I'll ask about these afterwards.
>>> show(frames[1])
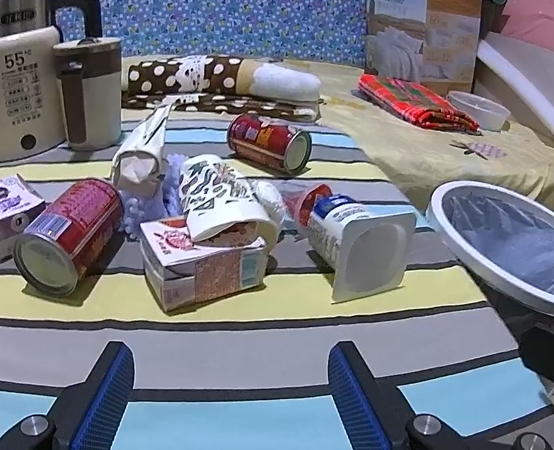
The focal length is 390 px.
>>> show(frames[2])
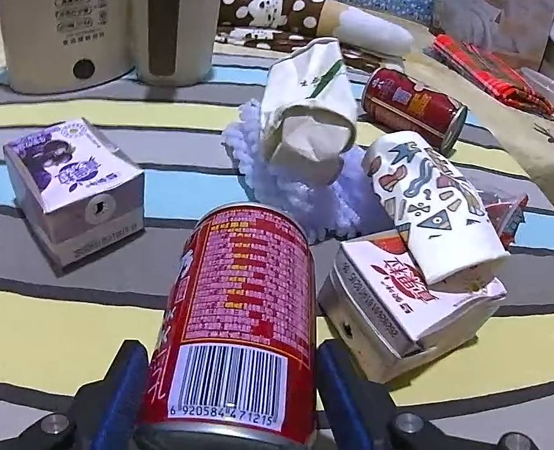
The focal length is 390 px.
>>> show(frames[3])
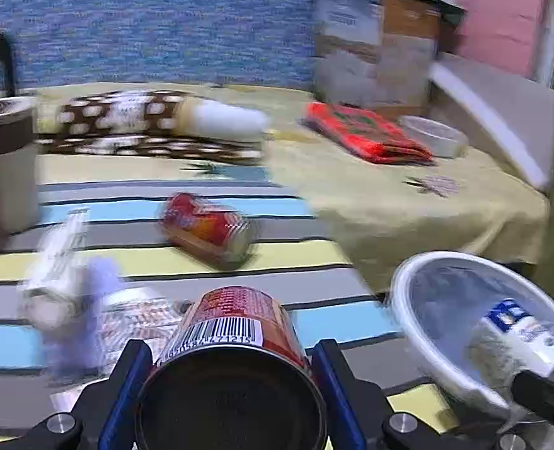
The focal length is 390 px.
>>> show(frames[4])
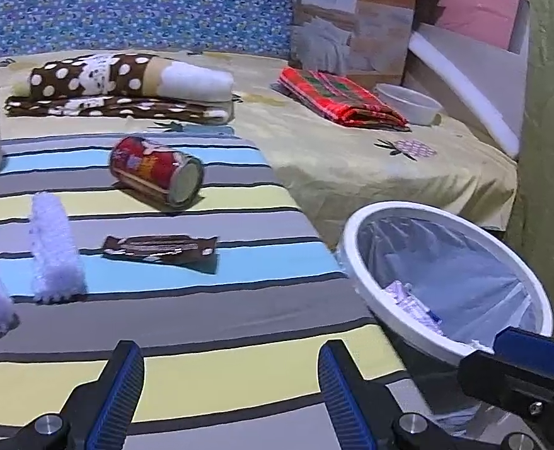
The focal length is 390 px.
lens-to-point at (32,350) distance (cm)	19.2
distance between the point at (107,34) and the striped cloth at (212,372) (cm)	141.3
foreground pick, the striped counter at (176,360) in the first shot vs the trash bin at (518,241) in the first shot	striped counter
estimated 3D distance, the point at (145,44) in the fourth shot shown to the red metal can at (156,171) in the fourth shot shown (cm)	123.0
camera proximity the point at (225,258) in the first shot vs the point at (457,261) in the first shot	point at (225,258) in the first shot
